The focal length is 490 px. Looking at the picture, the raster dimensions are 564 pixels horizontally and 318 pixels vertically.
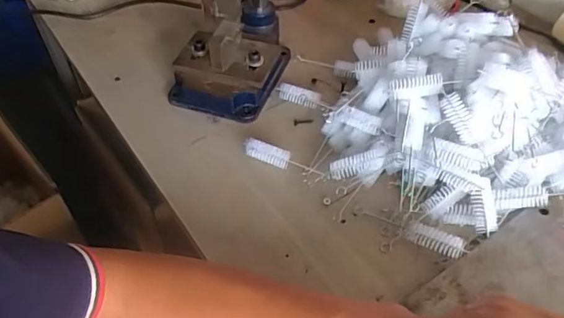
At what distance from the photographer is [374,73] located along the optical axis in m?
0.555

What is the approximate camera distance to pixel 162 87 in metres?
0.647

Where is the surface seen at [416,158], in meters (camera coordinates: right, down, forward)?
(0.135, -0.001, 0.492)

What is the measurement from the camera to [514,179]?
486 mm

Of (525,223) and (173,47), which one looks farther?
(173,47)

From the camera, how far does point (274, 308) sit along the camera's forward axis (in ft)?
1.234

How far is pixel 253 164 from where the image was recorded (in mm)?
548

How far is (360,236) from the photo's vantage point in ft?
1.587

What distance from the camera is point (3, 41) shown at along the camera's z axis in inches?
62.00

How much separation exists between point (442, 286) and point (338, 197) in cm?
13.6

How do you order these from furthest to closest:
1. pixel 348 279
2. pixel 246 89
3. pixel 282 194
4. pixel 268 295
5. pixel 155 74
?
pixel 155 74
pixel 246 89
pixel 282 194
pixel 348 279
pixel 268 295

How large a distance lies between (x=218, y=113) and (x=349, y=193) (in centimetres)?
19.2

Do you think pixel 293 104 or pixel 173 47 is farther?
pixel 173 47

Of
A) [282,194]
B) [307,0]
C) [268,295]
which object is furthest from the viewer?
[307,0]

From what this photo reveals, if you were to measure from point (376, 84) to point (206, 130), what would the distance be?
0.675 ft

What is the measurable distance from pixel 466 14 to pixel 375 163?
0.618 ft

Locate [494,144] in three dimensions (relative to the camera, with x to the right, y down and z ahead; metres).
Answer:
(0.208, -0.014, 0.483)

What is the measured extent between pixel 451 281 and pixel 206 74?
1.175 feet

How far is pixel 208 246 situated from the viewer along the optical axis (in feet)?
1.575

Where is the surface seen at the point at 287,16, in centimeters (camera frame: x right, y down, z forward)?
(0.8, -22.2, 76.7)

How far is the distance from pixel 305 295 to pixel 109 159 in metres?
0.608

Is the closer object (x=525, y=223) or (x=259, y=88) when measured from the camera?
(x=525, y=223)

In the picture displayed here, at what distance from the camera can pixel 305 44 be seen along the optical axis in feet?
2.452
